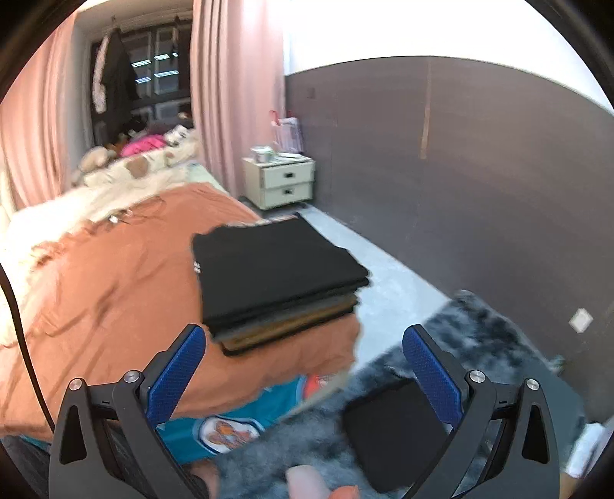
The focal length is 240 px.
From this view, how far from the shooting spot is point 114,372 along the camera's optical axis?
0.258 meters

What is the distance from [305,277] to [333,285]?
0.140 feet

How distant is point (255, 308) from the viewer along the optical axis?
0.293 meters

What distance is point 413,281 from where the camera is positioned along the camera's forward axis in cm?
119.2

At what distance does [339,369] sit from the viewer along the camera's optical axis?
0.357 meters

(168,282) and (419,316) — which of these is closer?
(168,282)

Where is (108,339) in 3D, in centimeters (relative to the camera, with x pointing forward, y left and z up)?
(30.5, 35.9, -14.9)

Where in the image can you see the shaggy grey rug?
(480, 334)

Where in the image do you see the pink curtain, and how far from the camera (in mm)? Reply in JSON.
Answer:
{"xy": [230, 96], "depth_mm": 1571}

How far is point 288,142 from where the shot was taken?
1890mm

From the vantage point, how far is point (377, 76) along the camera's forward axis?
111.0 cm

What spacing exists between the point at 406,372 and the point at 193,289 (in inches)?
26.67

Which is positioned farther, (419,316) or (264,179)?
(264,179)

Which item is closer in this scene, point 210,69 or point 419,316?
point 419,316

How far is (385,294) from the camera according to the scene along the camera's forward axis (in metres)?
1.124

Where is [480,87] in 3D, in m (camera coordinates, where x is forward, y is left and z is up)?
(0.692, -0.819, 0.799)

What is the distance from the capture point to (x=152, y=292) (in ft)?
1.351

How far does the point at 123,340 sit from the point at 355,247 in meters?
1.395

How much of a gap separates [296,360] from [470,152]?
1195mm
